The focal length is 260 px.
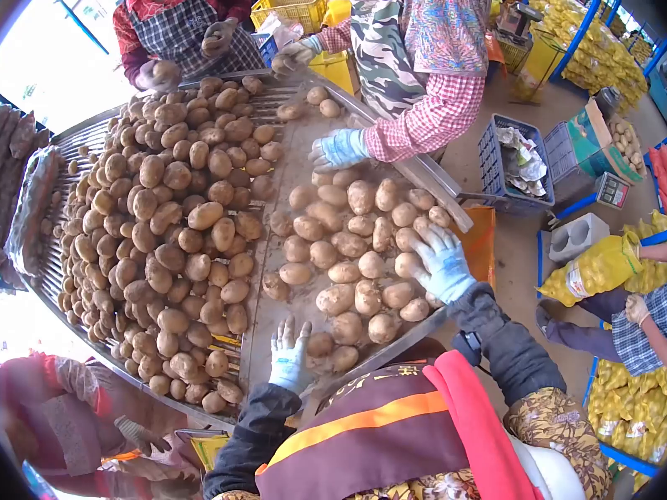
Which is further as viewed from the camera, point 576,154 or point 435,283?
point 576,154

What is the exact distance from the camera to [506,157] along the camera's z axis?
3.448 feet

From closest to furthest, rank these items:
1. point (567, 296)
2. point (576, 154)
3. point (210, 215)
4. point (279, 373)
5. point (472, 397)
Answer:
point (472, 397)
point (279, 373)
point (210, 215)
point (576, 154)
point (567, 296)

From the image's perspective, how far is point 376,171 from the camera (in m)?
0.583

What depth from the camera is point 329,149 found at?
515mm

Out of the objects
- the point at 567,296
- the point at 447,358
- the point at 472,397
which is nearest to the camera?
the point at 472,397

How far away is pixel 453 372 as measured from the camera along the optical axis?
0.853 feet

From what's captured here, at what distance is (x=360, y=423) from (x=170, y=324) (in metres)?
0.437

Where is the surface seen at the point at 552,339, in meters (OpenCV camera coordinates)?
(1.083, 0.448, 0.858)

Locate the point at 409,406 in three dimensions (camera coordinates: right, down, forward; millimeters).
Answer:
(83, 173, 235)

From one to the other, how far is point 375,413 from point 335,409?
0.068m

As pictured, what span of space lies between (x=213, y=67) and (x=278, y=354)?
86.6 centimetres

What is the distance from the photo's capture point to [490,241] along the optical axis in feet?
1.964

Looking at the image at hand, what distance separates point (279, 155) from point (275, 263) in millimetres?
267

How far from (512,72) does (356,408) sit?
8.057 ft

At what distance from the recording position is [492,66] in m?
1.158

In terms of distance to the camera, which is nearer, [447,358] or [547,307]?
[447,358]

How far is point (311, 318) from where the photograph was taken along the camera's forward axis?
0.548 m

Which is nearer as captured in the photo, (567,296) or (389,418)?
(389,418)

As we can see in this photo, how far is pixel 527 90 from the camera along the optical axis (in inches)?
47.67

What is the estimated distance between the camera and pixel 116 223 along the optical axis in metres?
0.442

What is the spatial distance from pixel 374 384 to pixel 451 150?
129.5cm

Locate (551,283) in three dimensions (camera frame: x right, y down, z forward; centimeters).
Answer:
(109.5, 17.5, 92.8)
